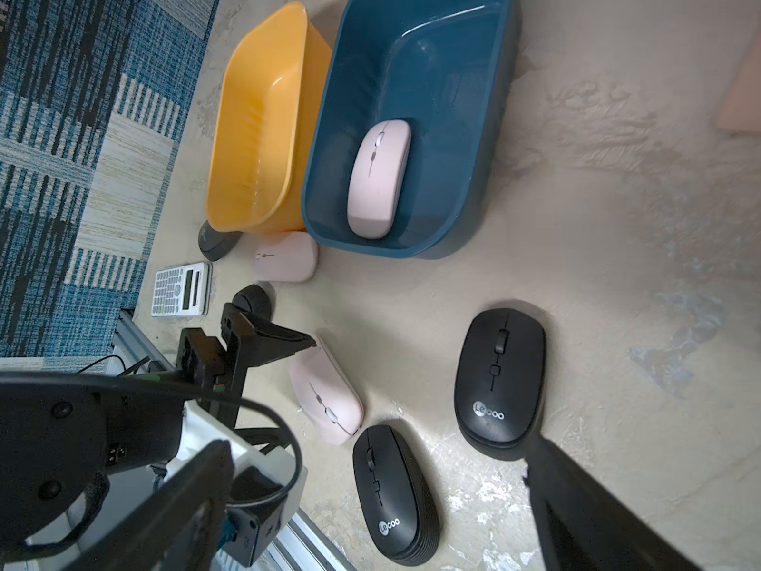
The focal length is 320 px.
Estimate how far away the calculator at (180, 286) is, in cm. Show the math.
Actual size ≈ 8.0 cm
Opposite edges: (180, 265), (180, 316)
Size in the image = 316 − 265 = 51 px
Depth = focal length × actual size ÷ size in the image = 320 × 8.0 ÷ 51 = 50.2 cm
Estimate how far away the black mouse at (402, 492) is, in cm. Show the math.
Actual size ≈ 5.8 cm
Opposite edges: (361, 505), (427, 486)
Size in the image = √((427 − 361)² + (505 − 486)²) = 69 px
Depth = focal length × actual size ÷ size in the image = 320 × 5.8 ÷ 69 = 26.9 cm
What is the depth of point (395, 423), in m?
0.290
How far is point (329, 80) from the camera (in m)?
0.305
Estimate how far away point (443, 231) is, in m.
0.217
